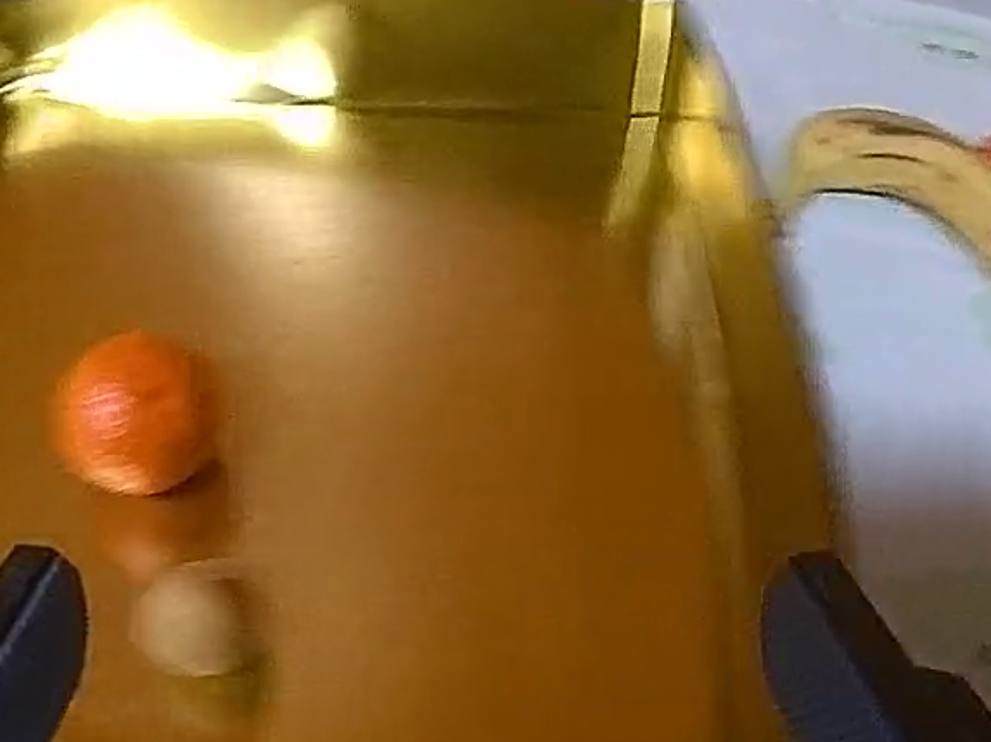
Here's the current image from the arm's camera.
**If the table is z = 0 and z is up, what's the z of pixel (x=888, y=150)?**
17 mm

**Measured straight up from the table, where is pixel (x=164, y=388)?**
38 mm

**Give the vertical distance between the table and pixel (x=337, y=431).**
0 mm

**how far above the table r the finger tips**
111 mm

